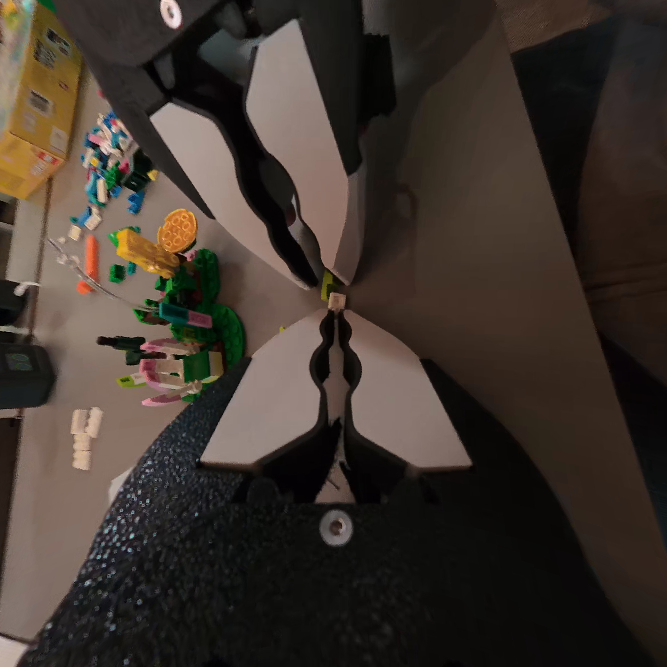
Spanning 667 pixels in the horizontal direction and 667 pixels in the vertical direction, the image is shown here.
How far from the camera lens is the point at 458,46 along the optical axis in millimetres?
139

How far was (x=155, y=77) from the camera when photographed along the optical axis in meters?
0.095

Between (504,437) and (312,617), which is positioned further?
(504,437)

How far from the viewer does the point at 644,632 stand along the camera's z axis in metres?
0.082

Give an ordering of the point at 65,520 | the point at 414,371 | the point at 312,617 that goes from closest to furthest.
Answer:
the point at 312,617, the point at 414,371, the point at 65,520

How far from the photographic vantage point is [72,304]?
13.28 inches

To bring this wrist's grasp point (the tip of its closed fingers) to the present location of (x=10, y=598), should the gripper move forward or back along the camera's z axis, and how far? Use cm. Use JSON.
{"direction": "forward", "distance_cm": 16.4}

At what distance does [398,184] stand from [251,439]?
5.44 inches

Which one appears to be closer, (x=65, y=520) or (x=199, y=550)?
(x=199, y=550)

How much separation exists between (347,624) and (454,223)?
0.451 feet

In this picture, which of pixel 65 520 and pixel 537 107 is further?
pixel 65 520

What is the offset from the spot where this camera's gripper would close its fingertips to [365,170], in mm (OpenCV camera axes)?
(18, -81, 12)

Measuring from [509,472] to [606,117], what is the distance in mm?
211

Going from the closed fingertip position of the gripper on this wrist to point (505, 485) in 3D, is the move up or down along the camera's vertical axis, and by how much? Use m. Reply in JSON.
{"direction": "down", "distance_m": 0.042}

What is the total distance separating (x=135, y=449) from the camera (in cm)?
22.8

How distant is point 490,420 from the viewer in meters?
0.074

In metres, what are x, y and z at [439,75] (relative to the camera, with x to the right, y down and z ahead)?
(0.053, -0.130, 0.141)

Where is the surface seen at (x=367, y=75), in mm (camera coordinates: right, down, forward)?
(12, -91, 99)

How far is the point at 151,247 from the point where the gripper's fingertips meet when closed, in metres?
0.117

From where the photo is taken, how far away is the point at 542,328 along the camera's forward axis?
106 millimetres

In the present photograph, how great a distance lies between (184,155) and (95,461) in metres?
0.286

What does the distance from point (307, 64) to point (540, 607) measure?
0.130 metres

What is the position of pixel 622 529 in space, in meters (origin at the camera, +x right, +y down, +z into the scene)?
(0.090, 0.061, 0.088)

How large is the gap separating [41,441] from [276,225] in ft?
1.348

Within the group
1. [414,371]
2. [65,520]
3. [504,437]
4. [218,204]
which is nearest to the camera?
[504,437]

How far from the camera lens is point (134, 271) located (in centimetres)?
27.0

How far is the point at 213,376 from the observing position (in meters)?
0.172
